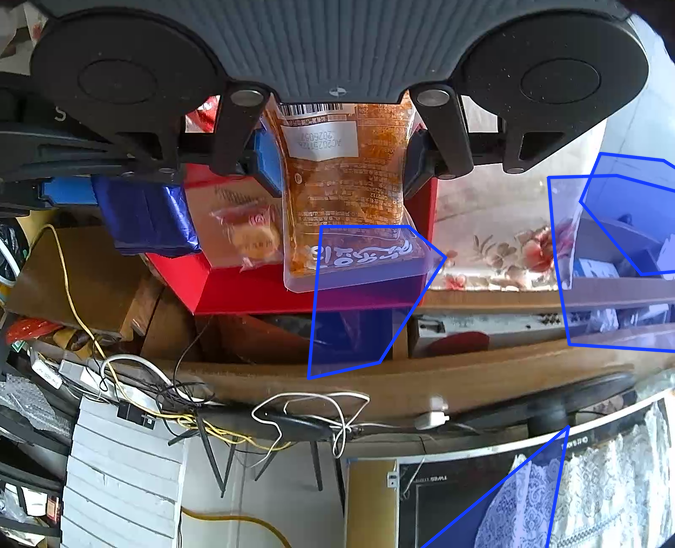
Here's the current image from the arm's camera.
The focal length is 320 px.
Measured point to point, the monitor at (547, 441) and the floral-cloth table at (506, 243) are 42.7 centimeters apart.
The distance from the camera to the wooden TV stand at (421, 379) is 35.3 centimeters.
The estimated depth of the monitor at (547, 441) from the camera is 43.6 centimeters.
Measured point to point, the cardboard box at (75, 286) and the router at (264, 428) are 43.2 centimeters apart.
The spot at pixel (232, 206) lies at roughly 32.2 centimeters from the camera.
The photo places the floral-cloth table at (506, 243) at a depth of 35.2 centimeters.
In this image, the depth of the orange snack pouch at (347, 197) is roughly 14.4 centimeters.
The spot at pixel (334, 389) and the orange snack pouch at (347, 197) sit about 31.0 centimeters from each other.
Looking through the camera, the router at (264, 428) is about 48.8 centimeters away.
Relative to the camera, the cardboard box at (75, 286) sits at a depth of 42.2 centimeters.
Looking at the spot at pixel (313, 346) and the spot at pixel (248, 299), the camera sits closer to the spot at pixel (248, 299).
